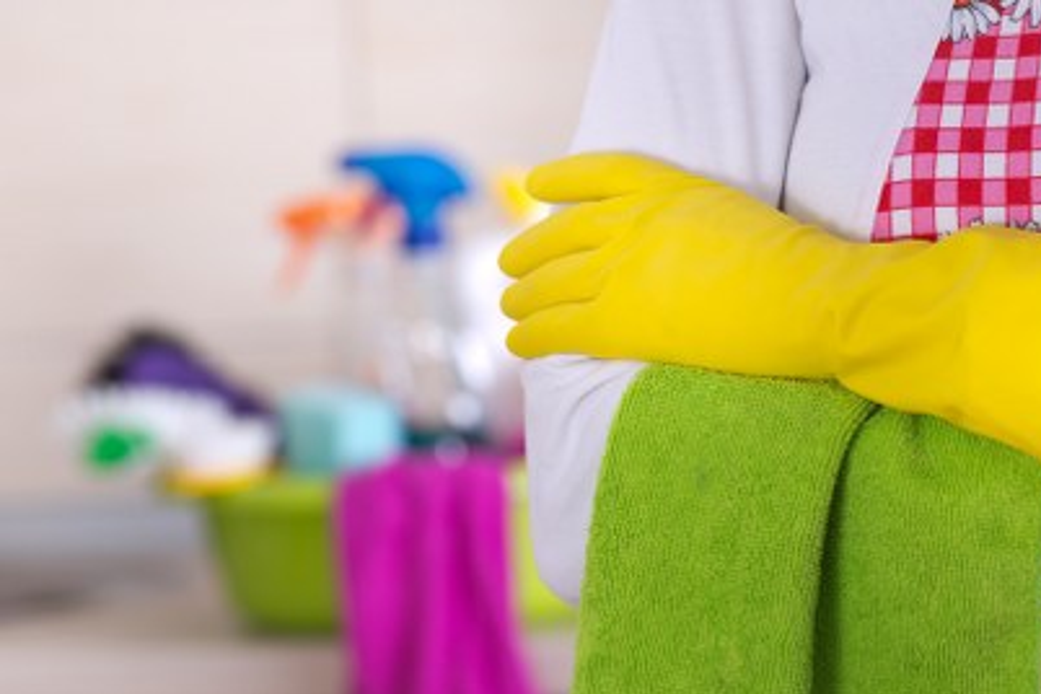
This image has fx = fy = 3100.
Question: Estimate the real-world distance between the spot at 837,444 and the spray bottle nozzle located at 413,187. [m]
Answer: A string stretched from the spot at 837,444 to the spray bottle nozzle located at 413,187 would measure 1.14 metres.

Question: How much more remote from the camera is the spot at 154,177 than the spray bottle located at 420,299, in m?
Answer: Along the optical axis, the spot at 154,177 is offset behind the spray bottle located at 420,299 by 0.39 metres.

Question: Range to the cleaning supply located at 835,304, in m?
Answer: The depth of the cleaning supply located at 835,304 is 1.35 metres.

Question: Nearer to camera: the spray bottle nozzle located at 413,187, or the spot at 886,472?
Answer: Checking the spray bottle nozzle located at 413,187 against the spot at 886,472, the one with less depth is the spot at 886,472.

